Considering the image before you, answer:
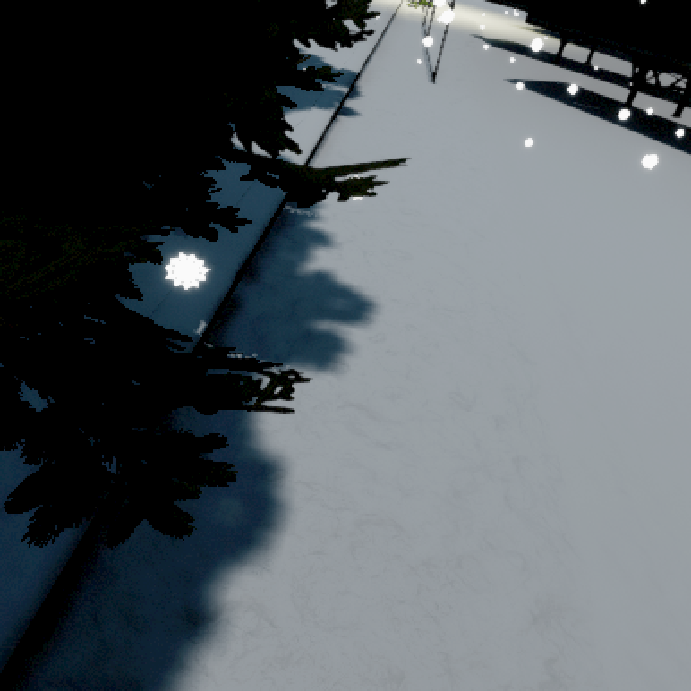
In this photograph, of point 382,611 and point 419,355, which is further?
point 419,355

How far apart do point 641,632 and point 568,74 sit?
19046mm

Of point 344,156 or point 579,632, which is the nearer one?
point 579,632

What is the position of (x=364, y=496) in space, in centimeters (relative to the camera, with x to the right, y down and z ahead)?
(10, 81, 307)

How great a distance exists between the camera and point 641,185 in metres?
9.44

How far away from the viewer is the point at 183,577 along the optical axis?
2506 millimetres

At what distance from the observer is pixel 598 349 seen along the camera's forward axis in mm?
4987

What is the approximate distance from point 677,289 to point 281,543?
18.2 feet

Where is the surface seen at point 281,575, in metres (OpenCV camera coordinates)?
(-0.29, 1.05, 2.61)

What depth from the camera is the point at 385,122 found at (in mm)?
9324

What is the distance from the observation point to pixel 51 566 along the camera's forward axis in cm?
225

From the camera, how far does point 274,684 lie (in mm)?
2226

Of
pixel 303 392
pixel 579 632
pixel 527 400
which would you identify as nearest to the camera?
pixel 579 632

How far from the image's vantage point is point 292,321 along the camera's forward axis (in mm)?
4260

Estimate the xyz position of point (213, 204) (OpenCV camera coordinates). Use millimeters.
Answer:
(-969, -1031, 4171)

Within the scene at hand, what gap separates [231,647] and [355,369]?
2009 millimetres

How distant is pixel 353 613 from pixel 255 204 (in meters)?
3.90

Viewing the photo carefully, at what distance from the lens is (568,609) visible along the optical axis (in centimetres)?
285

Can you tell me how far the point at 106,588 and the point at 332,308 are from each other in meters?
2.65

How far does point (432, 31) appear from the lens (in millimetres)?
20064

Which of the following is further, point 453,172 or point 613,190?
point 613,190

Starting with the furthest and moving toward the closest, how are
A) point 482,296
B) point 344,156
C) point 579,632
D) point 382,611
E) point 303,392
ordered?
point 344,156, point 482,296, point 303,392, point 579,632, point 382,611

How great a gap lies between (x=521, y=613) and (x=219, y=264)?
3116 mm
